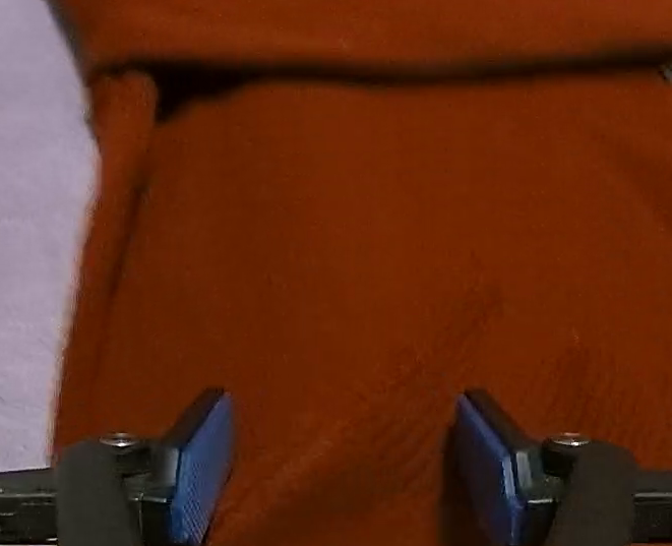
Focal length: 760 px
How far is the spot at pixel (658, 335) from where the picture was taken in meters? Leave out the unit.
0.206
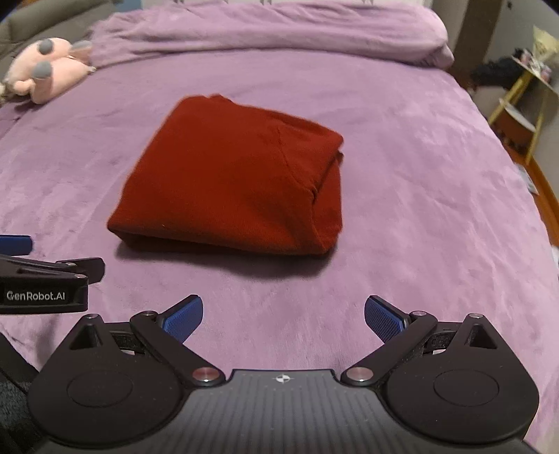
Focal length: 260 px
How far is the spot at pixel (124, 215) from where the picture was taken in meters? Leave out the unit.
0.224
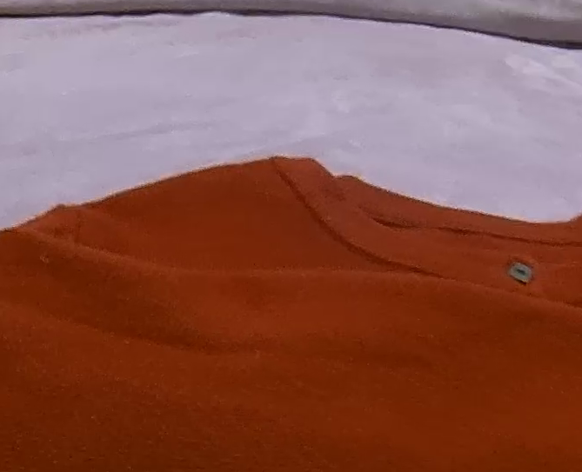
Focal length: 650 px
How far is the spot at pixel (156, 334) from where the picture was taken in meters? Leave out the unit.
0.199
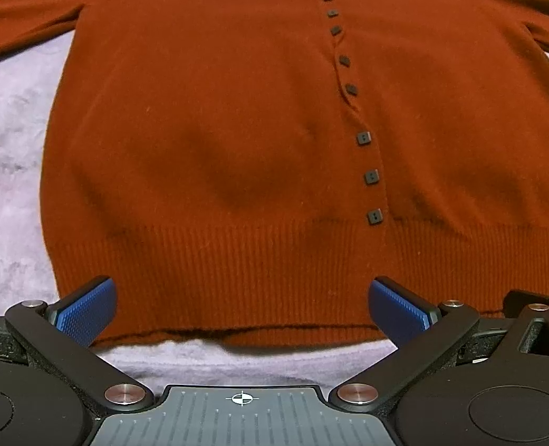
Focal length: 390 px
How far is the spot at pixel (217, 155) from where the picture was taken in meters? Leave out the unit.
0.267
